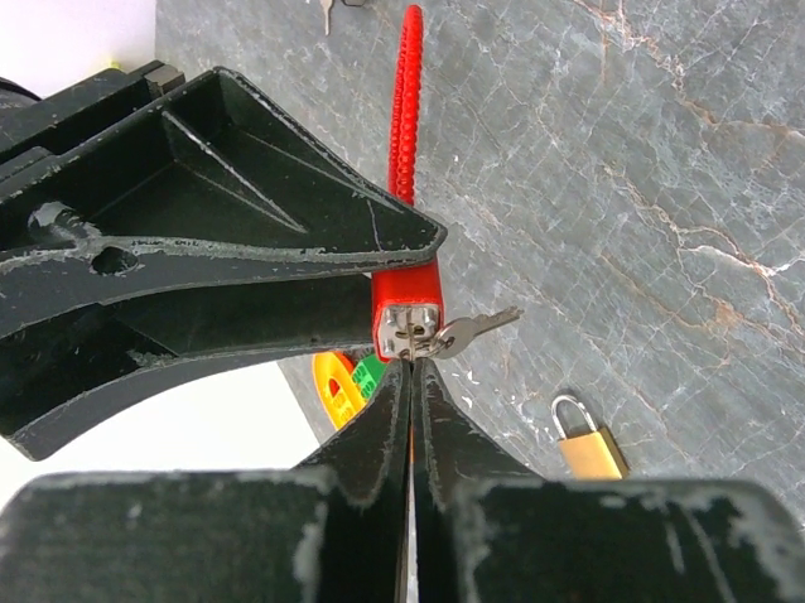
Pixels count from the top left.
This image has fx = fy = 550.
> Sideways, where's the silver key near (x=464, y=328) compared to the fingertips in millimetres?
14 millimeters right
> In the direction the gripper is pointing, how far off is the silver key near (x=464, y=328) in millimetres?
10 millimeters
